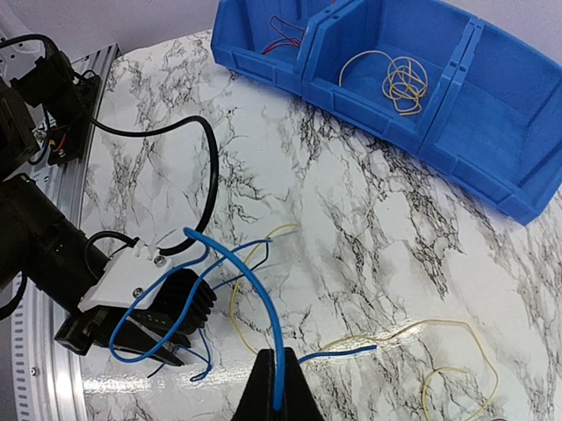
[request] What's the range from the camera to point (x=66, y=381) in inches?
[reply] about 9.5 inches
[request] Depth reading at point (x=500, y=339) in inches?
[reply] about 8.9 inches
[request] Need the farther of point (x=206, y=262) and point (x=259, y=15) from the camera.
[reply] point (x=259, y=15)
